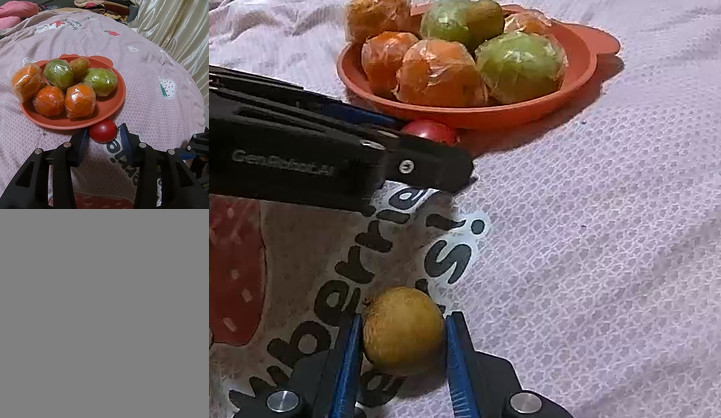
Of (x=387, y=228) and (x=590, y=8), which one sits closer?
(x=387, y=228)

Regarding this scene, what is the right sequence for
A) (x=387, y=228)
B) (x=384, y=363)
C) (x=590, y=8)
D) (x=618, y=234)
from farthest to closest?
(x=590, y=8) > (x=387, y=228) > (x=618, y=234) > (x=384, y=363)

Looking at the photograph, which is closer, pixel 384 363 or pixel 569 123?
pixel 384 363

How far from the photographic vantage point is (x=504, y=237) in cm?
15.1

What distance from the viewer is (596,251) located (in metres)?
0.138

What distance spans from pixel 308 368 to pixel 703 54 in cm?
26.8

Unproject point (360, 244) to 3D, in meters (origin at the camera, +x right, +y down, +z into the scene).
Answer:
(-0.042, 0.014, 0.158)

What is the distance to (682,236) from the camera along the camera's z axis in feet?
0.442

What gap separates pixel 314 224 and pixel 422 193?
0.049 meters

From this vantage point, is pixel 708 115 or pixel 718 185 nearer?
pixel 718 185

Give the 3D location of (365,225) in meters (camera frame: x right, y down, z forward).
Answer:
(-0.041, 0.007, 0.164)

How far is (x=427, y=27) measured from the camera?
0.739ft

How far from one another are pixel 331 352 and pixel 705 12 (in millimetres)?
347

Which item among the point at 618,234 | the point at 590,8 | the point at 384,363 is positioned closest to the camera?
the point at 384,363

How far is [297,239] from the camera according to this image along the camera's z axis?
163mm

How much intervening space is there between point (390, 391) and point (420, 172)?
77mm

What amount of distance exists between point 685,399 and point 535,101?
0.433ft

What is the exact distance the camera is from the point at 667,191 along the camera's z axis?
0.149 meters

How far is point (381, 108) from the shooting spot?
7.63 inches

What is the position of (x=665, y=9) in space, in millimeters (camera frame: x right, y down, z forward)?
(164, -155, 266)

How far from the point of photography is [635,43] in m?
0.231

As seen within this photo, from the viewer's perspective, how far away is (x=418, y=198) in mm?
173

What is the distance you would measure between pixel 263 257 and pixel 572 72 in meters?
0.179
